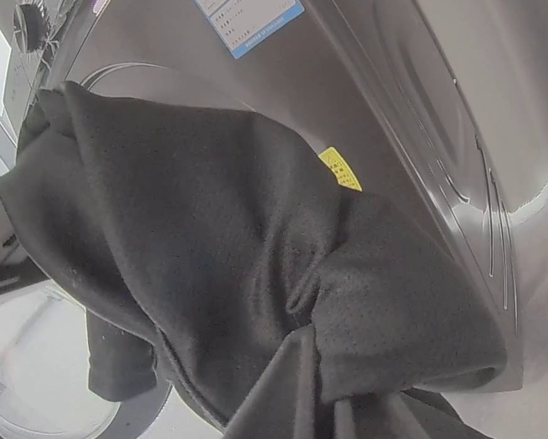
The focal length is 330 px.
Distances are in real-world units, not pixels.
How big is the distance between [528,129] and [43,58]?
0.848 meters

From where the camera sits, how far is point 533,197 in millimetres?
619

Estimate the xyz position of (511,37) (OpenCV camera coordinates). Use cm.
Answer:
(44.6, -33.1, 44.9)

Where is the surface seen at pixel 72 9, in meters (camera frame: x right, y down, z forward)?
(-0.202, -0.189, 0.249)

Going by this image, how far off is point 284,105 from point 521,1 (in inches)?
20.58

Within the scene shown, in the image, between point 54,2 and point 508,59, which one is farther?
point 508,59

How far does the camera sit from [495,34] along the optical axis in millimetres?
457

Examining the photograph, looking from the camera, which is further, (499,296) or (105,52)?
(499,296)

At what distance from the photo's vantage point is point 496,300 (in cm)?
34.1

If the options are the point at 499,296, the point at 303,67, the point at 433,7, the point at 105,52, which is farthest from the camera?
the point at 433,7

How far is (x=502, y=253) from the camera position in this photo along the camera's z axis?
1.441ft

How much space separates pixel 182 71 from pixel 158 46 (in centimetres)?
3.0

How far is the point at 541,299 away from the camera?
482 mm

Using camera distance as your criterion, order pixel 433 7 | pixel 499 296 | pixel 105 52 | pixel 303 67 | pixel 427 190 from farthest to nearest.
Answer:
1. pixel 433 7
2. pixel 499 296
3. pixel 105 52
4. pixel 427 190
5. pixel 303 67

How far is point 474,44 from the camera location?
0.463 m

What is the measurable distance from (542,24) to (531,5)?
38 mm

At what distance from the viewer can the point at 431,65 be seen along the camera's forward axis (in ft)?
1.185

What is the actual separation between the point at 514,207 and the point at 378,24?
0.618 meters

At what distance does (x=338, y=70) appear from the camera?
0.194m

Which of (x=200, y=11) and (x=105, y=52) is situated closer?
(x=200, y=11)

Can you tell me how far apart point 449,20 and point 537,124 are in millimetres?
315

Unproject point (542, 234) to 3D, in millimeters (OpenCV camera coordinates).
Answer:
(567, 56, 563)

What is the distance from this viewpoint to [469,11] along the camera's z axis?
437 mm
